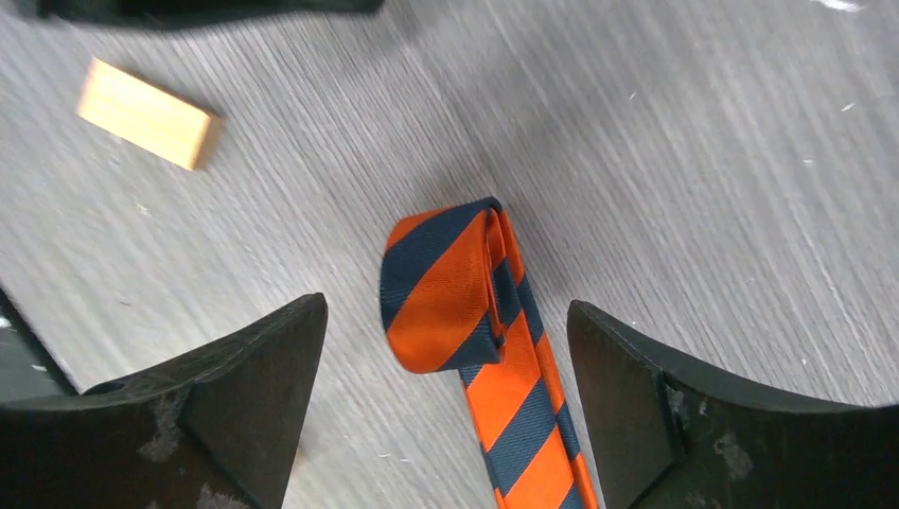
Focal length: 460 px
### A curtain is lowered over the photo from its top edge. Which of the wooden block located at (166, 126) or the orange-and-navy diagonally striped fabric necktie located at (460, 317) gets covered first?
the wooden block

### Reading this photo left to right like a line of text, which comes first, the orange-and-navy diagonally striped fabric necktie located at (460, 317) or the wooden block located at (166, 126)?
the wooden block

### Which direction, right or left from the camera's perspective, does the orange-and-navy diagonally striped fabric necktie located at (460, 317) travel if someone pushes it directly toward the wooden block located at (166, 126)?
left

